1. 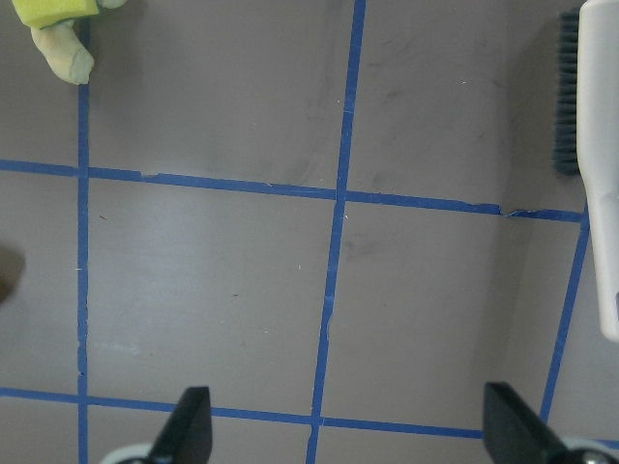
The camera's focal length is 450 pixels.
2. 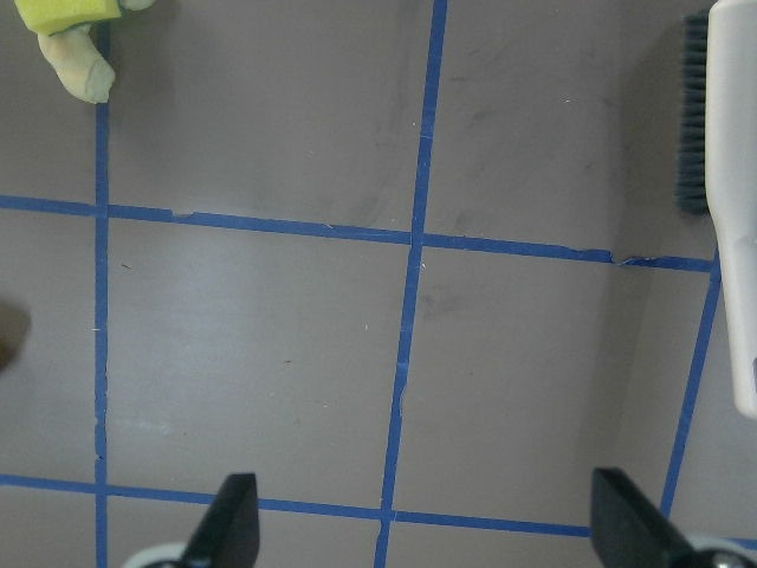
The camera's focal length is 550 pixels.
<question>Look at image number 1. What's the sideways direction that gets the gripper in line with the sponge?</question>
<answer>Left</answer>
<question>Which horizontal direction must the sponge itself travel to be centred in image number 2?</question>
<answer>Right</answer>
